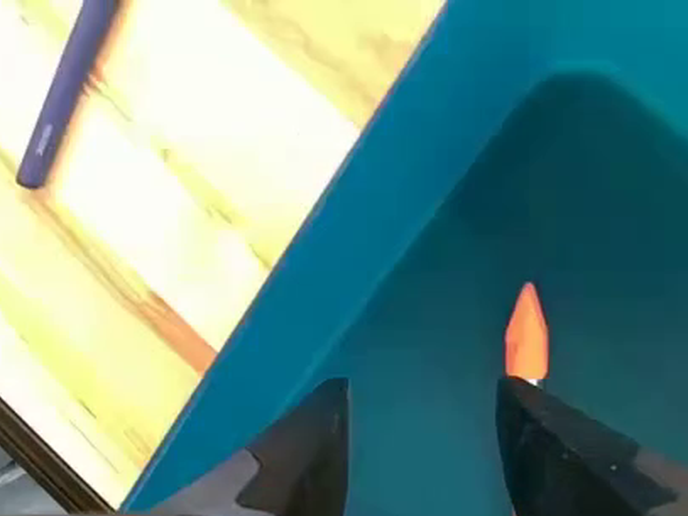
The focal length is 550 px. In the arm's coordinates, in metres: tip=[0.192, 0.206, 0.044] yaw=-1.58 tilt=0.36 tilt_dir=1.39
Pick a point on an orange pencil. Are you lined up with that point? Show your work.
Orange pencil: pixel (526, 330)
Spot straight below the gripper: (478, 323)
Offset right in the image ≈ 0.013 m
Offset up in the image ≈ 0.000 m
Image right, in the arm's axes = (cos(yaw), sin(yaw)) = (cos(-1.58), sin(-1.58)) = (-0.009, -1.000)
Image up, in the arm's axes = (-sin(yaw), cos(yaw)) = (1.000, -0.009)
Move = offset right × image right + offset up × image up = 0.013 × (-0.009, -1.000) + 0.000 × (1.000, -0.009) = (0.000, -0.013) m
Target = tip + move = (0.192, 0.206) + (0.000, -0.013) = (0.192, 0.193) m
Distance to move = √(0.000² + (-0.013)²) = 0.013 m
Lined up (within 0.02 m)? 0.013 < 0.02, so yes
